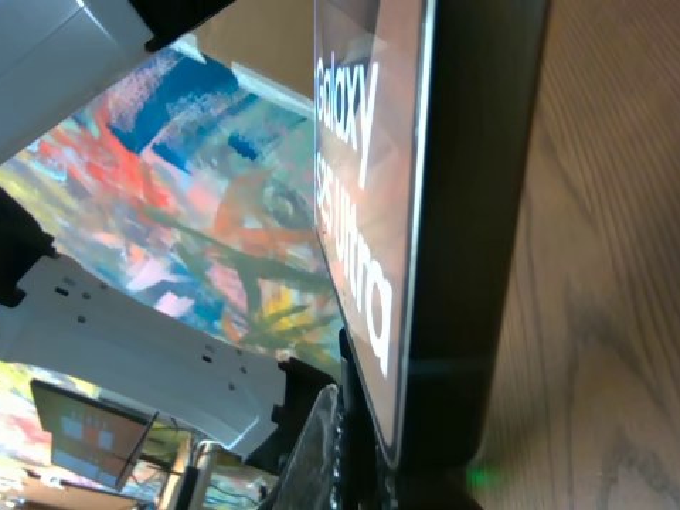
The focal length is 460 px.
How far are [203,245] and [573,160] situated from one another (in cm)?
88.8

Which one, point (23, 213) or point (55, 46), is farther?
point (23, 213)

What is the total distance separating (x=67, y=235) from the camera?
114.7cm

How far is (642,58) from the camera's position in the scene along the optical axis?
36.7 centimetres

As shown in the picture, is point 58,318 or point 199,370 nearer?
point 58,318

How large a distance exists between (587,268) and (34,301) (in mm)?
375

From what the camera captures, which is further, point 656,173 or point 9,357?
point 656,173

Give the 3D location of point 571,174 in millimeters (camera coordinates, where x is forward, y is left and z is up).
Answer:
(394, -201, 69)

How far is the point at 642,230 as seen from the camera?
305 mm

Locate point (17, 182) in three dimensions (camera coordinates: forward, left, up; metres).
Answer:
(1.038, 0.724, 0.164)

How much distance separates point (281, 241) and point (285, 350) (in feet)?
1.501

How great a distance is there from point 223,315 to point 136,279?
0.247 meters

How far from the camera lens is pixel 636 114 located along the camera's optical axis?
0.351 meters

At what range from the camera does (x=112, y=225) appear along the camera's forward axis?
109.8 centimetres

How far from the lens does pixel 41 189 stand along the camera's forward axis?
1041 mm

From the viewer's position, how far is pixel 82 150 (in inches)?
37.29

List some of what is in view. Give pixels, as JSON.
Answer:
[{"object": "phone", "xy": [380, 213]}]

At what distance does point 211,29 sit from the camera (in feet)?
2.432
